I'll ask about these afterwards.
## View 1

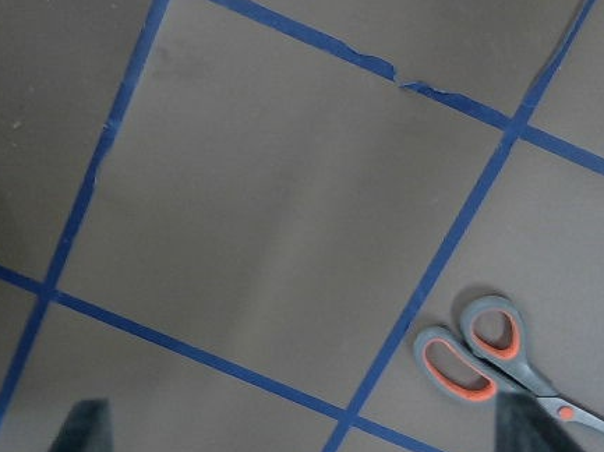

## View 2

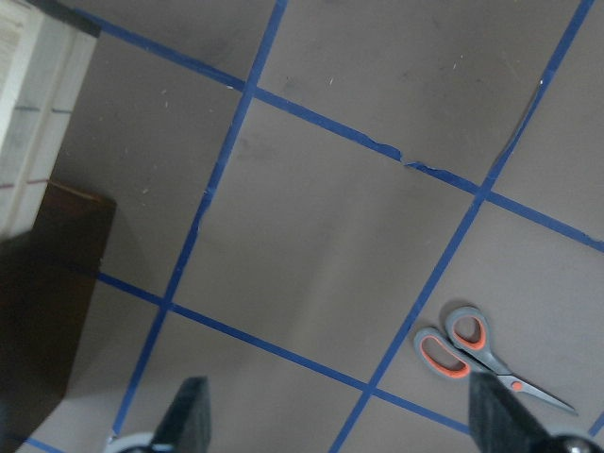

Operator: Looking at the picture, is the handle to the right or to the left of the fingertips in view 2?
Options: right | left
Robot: right
